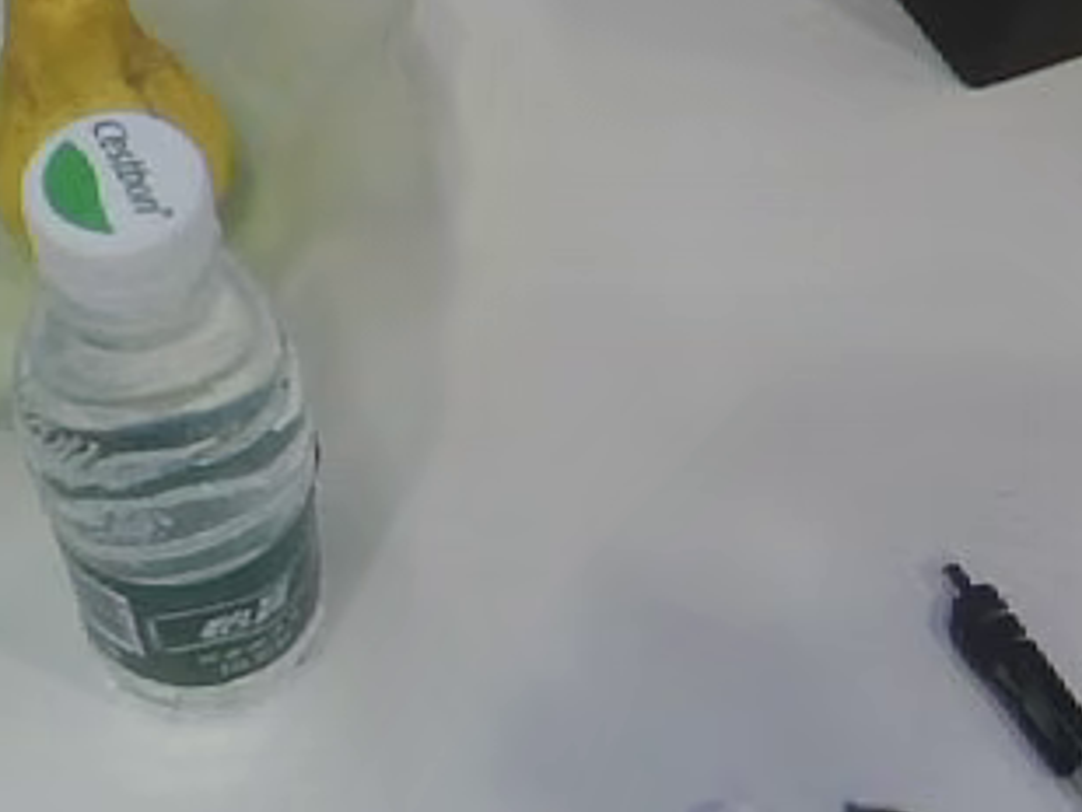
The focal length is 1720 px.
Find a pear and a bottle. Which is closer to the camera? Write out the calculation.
Pear: pixel (82, 54), depth ≈ 44.1 cm
Bottle: pixel (159, 386), depth ≈ 31.4 cm
Compare the depths: 31.4 < 44.1
Closer to the camera: bottle
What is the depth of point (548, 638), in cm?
43.6
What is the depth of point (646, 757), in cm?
41.9
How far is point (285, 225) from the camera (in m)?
0.488
